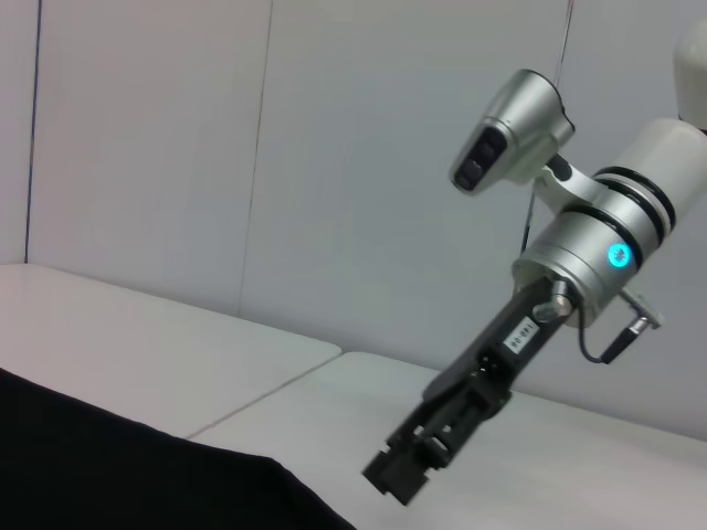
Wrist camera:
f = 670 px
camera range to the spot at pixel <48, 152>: 1068 millimeters.
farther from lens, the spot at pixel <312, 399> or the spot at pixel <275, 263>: The spot at pixel <275, 263>.
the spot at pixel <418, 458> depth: 413 millimeters.
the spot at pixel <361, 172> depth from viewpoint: 887 millimeters.
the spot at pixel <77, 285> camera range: 1012 millimeters.
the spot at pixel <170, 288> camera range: 1018 millimeters.
